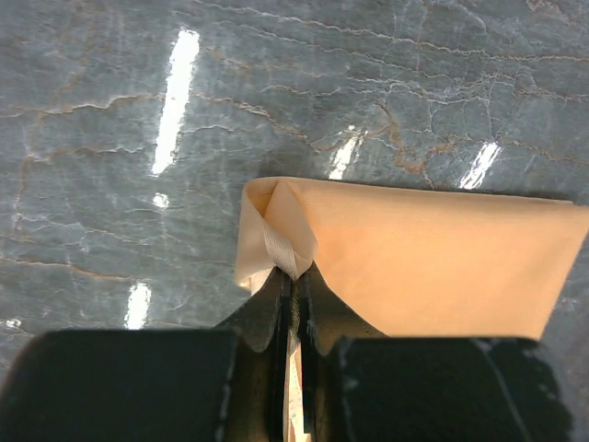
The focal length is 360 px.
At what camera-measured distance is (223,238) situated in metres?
0.20

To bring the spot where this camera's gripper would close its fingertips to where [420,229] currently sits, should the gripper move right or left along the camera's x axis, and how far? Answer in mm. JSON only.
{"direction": "right", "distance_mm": 66}

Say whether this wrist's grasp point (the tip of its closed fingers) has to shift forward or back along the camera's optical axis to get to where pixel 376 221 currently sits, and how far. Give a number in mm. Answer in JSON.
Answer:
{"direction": "forward", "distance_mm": 40}

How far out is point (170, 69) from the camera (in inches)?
6.15

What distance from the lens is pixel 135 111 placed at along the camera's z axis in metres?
0.16

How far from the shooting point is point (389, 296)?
0.713ft

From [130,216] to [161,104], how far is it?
61 mm

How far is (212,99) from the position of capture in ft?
0.53

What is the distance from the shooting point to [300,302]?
10.5 centimetres

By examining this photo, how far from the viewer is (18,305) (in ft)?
0.68

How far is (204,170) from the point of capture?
17.8 centimetres

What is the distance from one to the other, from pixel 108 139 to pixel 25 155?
4.1cm

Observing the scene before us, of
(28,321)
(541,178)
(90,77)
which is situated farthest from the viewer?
(28,321)

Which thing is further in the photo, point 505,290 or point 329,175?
point 505,290

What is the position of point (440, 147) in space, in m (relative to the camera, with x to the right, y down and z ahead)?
(0.070, -0.037, 0.179)

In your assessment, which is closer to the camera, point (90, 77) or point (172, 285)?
point (90, 77)

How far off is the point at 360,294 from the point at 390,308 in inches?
0.92

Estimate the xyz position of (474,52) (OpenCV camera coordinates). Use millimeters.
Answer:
(78, -76, 160)

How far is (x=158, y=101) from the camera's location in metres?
0.16

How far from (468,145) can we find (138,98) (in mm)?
159

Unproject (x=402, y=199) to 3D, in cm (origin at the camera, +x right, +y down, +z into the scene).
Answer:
(5.3, -1.2, 18.6)

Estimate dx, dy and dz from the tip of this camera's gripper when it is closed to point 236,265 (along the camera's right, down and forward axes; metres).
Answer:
(-0.032, 0.005, 0.045)

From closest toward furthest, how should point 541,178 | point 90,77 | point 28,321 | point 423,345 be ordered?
point 423,345 < point 90,77 < point 541,178 < point 28,321

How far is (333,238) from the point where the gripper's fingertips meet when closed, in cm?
4.9

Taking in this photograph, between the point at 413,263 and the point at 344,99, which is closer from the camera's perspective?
the point at 344,99

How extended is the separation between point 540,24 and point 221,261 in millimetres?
190

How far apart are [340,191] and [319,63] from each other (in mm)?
60
